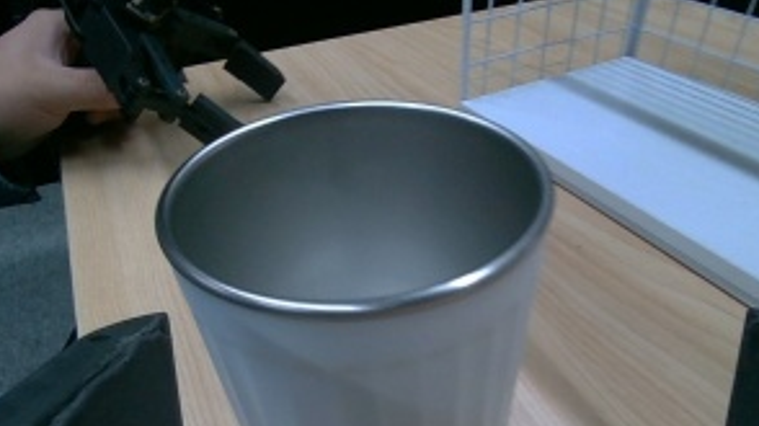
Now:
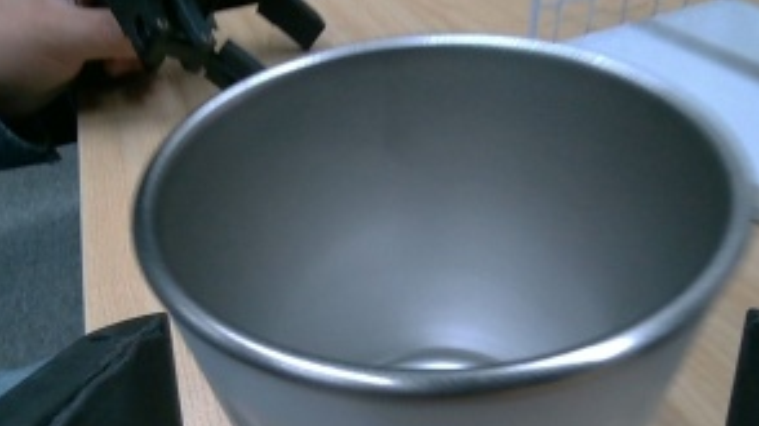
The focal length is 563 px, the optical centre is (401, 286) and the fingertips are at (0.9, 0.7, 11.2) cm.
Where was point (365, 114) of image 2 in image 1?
[315, 155]
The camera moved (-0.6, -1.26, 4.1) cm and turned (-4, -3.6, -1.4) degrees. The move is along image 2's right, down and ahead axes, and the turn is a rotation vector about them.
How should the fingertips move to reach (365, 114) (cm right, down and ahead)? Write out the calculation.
Match in image 1: (315, 155)
Lens distortion: small, but the shift is too small to rely on once the turn is undone
Estimated depth ≈ 12.1 cm
Right of the camera = (x − centre x) × depth / focal length = (365 − 401) × 12.1 / 563 = -0.8 cm
Down from the camera = (y − centre y) × depth / focal length = (114 − 286) × 12.1 / 563 = -3.7 cm
From the fingertips = (right, down, depth) − fingertips = (-0.8, -3.7, 12.1) − (0.9, 0.7, 11.2) = (-1.7, -4.4, 0.9) cm
Would the fingertips close on that exact spot? no
